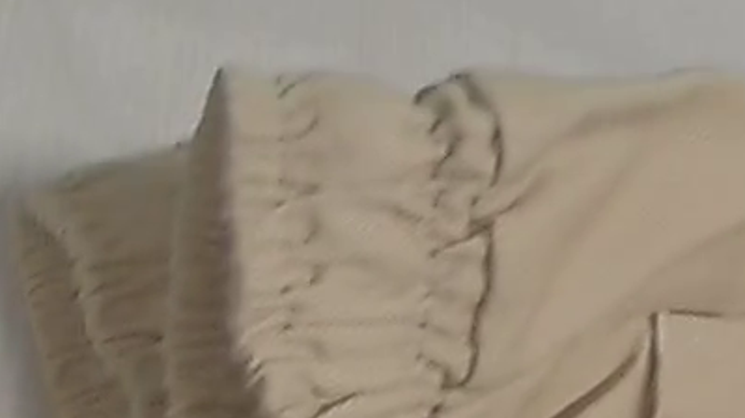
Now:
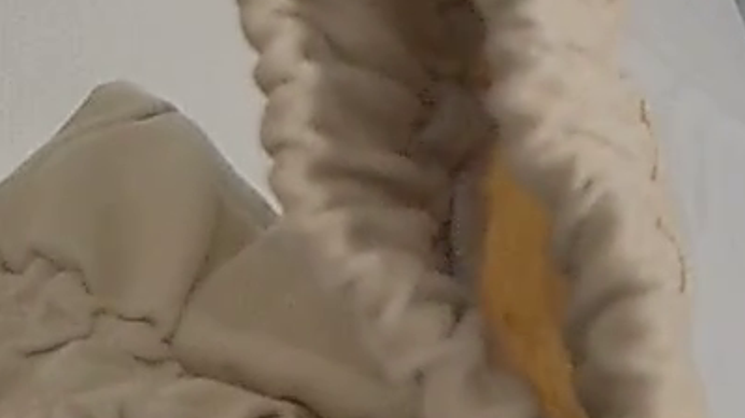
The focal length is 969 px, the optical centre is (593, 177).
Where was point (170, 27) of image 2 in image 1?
out of view
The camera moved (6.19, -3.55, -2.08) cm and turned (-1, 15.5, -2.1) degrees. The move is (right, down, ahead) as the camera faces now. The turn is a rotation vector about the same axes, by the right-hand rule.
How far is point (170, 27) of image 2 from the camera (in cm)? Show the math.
Match in image 1: out of view, so can't triangulate
Depth by eye ≈ 32.0 cm
